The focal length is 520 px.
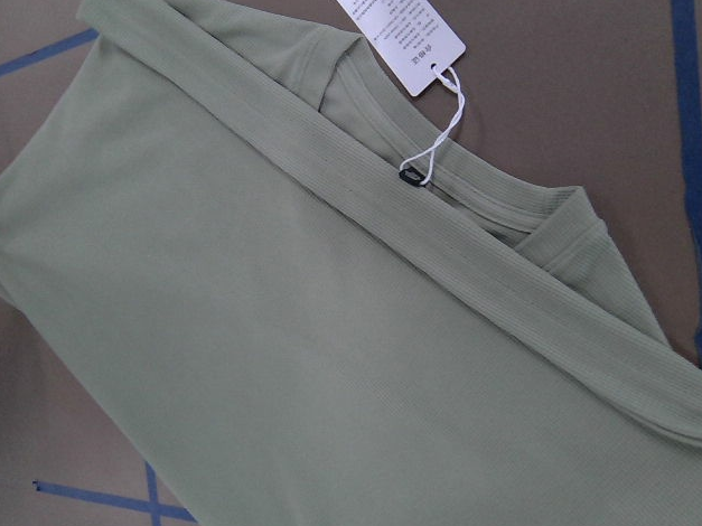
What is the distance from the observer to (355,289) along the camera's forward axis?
0.33 metres

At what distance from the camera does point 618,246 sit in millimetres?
268

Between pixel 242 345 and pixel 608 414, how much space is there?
0.779 ft

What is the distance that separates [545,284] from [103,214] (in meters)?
0.34

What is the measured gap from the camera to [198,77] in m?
0.37

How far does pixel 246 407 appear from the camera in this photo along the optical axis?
0.38 meters

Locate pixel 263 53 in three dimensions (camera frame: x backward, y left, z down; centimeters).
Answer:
(-34.8, 5.9, -14.1)

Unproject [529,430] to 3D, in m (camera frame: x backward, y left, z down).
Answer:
(-0.293, -0.101, 0.095)

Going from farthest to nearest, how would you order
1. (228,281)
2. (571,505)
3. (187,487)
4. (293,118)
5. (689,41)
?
1. (187,487)
2. (228,281)
3. (293,118)
4. (571,505)
5. (689,41)

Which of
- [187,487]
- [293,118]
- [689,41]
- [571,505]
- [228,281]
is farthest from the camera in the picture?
[187,487]

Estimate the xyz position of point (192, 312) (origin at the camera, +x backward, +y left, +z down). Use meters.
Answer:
(-0.391, 0.120, 0.038)

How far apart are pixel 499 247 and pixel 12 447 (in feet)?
1.63

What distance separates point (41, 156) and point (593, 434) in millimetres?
473

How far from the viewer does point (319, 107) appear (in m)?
0.34

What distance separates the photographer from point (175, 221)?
39.2cm

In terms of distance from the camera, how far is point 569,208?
276 mm

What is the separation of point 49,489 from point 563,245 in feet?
1.63

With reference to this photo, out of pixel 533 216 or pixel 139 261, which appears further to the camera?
pixel 139 261

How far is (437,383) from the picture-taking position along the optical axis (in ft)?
1.03

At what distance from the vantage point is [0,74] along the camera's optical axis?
46.8cm

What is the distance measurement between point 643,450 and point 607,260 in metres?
0.10

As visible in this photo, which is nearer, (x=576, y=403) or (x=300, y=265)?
(x=576, y=403)

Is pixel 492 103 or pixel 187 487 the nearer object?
pixel 492 103
